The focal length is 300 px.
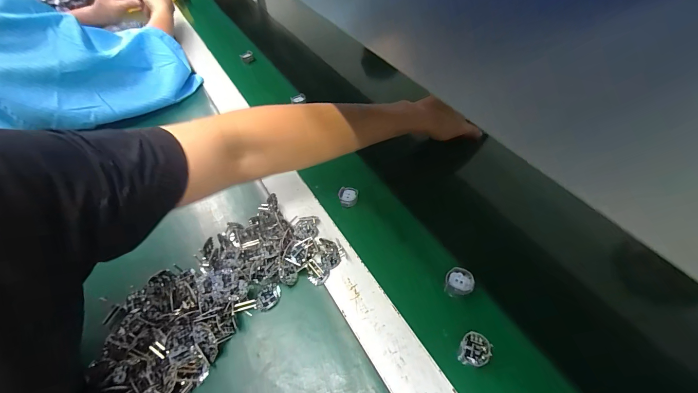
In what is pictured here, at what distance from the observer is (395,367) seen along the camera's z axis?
283 millimetres

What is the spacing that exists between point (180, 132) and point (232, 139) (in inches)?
1.74

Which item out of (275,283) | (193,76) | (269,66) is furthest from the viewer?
(269,66)

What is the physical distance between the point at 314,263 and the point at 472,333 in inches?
7.01

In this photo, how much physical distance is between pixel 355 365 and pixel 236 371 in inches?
4.51

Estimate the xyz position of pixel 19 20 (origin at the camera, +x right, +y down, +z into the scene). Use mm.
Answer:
(-447, -239, 412)

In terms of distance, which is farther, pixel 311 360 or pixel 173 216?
pixel 173 216

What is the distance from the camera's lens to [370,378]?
278mm

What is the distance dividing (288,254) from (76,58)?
44.9 centimetres

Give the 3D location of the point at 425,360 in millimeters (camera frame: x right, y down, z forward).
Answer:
(72, 155, 285)

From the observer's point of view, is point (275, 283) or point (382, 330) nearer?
point (382, 330)

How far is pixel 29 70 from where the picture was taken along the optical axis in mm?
424

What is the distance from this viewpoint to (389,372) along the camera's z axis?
0.280m

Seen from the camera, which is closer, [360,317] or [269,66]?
[360,317]

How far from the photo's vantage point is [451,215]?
2.776 feet

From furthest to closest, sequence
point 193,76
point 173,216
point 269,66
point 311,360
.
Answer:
point 269,66 → point 193,76 → point 173,216 → point 311,360

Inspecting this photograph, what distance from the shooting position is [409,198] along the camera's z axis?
59.9 centimetres

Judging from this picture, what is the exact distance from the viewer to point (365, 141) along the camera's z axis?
0.394 m

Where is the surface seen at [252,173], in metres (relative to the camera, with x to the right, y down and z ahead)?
(-0.102, -0.024, 0.320)

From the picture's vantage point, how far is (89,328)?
1.007 ft

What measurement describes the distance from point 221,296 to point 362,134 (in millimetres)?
245

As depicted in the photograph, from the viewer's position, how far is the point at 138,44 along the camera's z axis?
0.523 meters

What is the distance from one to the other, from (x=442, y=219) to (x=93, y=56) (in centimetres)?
81.5
